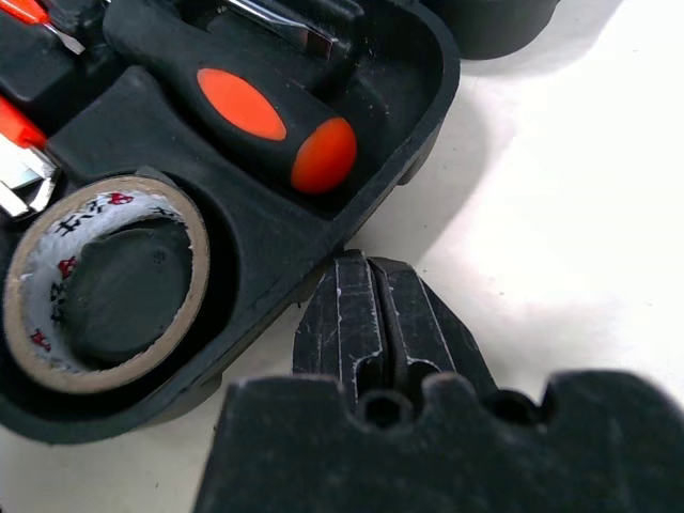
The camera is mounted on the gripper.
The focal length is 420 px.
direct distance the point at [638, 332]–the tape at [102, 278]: 13 centimeters
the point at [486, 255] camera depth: 11 centimeters
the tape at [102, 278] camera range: 11 centimeters
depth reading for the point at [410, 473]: 5 centimeters
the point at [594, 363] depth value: 10 centimeters
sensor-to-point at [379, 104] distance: 13 centimeters
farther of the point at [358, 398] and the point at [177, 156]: the point at [177, 156]
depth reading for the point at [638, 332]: 10 centimeters
